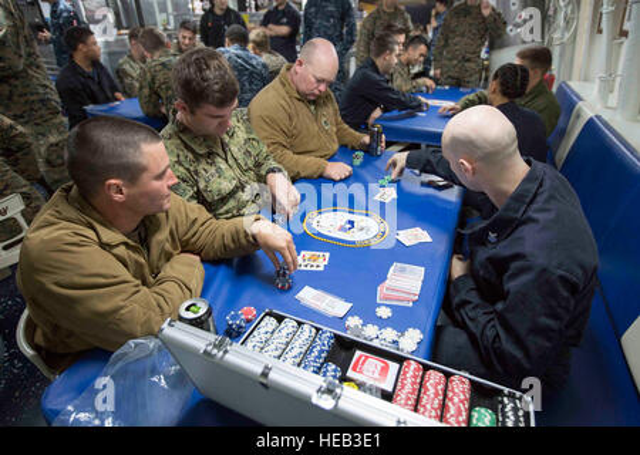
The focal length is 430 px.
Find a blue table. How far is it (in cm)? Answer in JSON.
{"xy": [333, 279], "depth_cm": 113.9}
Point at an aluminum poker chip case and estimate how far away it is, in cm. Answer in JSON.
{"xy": [297, 384], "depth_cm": 63.6}
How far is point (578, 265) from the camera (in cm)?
92.6
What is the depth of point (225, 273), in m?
1.17
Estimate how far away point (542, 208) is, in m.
1.01
